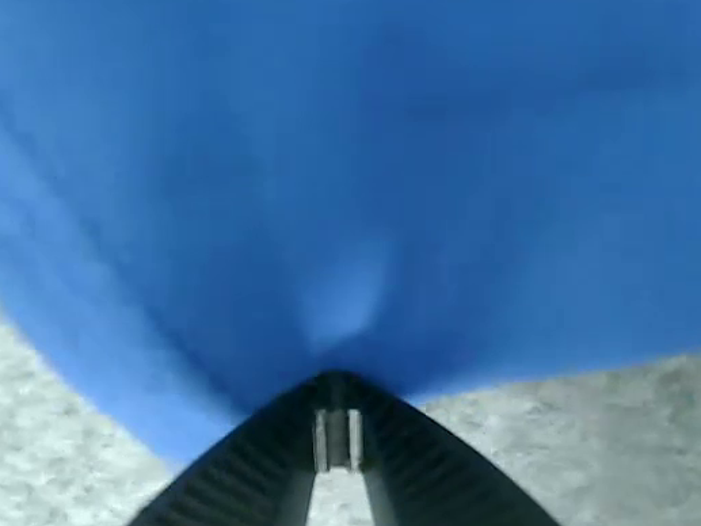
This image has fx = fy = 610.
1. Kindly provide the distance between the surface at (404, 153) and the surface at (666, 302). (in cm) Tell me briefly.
My estimate is 7.3 cm.
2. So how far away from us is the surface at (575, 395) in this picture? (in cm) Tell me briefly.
Its depth is about 15.1 cm.
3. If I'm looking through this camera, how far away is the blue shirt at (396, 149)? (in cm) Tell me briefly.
Maybe 11.3 cm.
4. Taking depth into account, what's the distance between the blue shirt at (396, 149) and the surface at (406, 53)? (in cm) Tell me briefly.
They're about 1.6 cm apart.
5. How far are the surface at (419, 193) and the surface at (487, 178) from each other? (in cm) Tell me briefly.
That's roughly 1.4 cm.
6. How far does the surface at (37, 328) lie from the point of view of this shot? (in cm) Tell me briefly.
12.9 cm or so.
